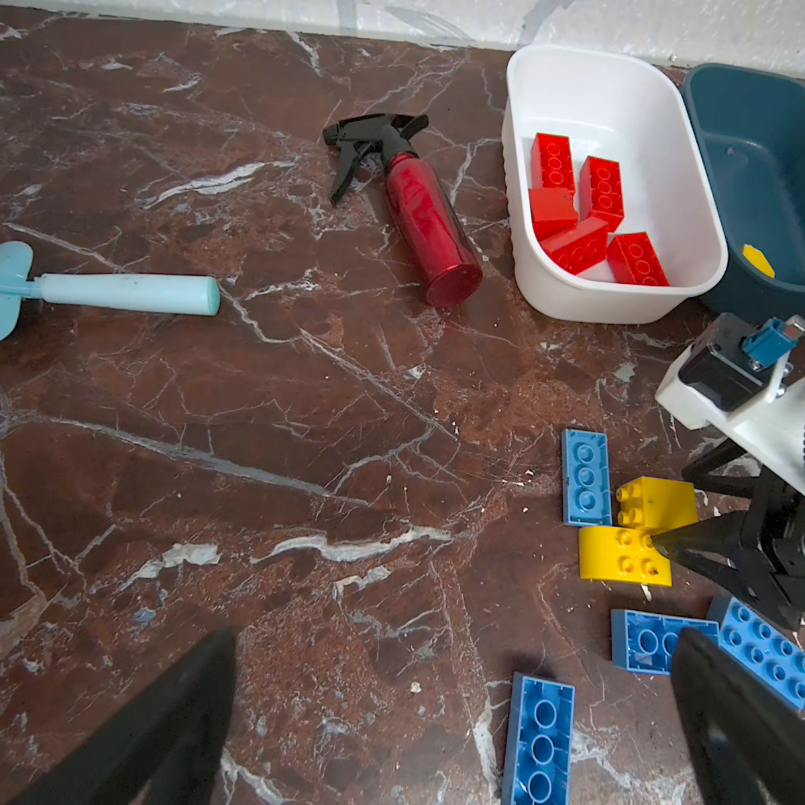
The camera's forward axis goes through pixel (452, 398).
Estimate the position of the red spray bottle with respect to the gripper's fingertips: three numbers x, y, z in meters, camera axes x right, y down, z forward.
[-0.019, -0.177, 0.244]
